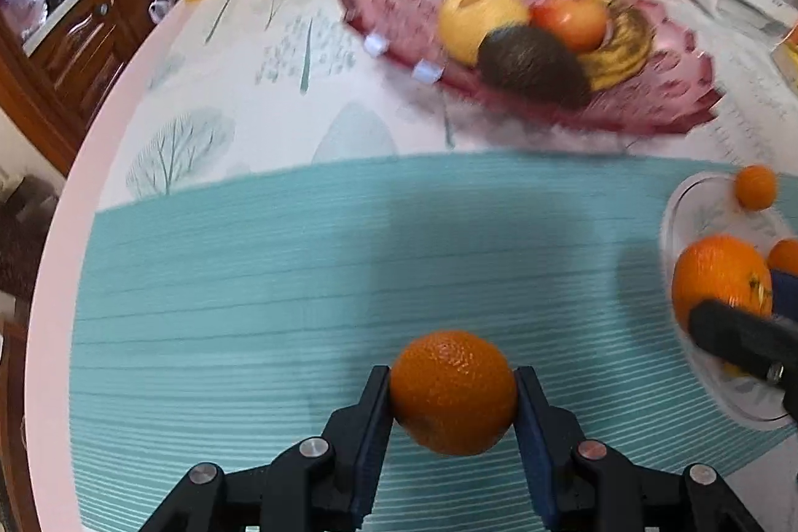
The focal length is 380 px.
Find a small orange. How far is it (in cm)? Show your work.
Position in the image: (454, 388)
Endpoints: (389, 392), (516, 392)
Size in pixels = 516 - 389 = 127 px
Real size ≈ 3.6 cm
Distance from the camera = focal length · real size / size in pixels = 380 · 3.6 / 127 = 10.8 cm
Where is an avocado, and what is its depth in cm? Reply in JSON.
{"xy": [518, 58], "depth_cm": 18.2}
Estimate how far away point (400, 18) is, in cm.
22.9
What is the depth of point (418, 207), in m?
0.210
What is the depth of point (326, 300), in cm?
18.7
